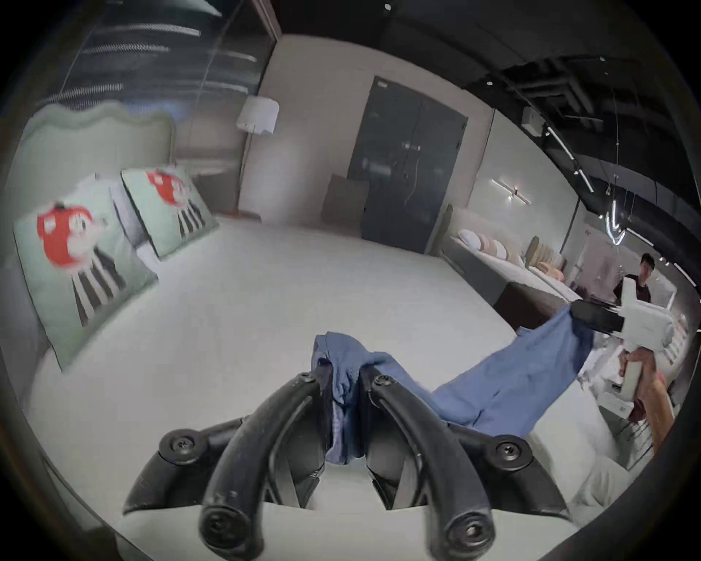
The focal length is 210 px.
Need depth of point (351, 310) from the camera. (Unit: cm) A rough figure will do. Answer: 61 cm
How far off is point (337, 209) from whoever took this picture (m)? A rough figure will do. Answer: 1.80 m
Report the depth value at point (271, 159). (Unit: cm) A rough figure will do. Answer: 214 cm
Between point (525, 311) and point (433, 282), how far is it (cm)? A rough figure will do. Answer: 119 cm
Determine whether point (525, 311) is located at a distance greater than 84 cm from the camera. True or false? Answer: true
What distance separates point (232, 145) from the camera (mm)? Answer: 1716 mm
